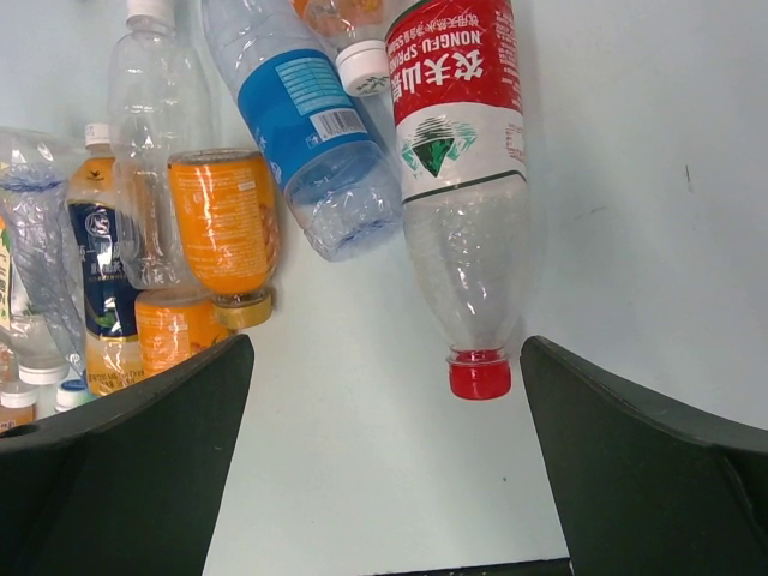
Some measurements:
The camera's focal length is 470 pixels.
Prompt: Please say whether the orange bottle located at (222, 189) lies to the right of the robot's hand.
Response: Nope

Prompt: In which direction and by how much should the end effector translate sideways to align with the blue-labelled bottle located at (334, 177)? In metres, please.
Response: 0.028 m to the left

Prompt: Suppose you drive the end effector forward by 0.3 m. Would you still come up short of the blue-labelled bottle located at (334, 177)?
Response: Nope

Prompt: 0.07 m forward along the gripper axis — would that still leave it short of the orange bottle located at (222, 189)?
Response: Yep

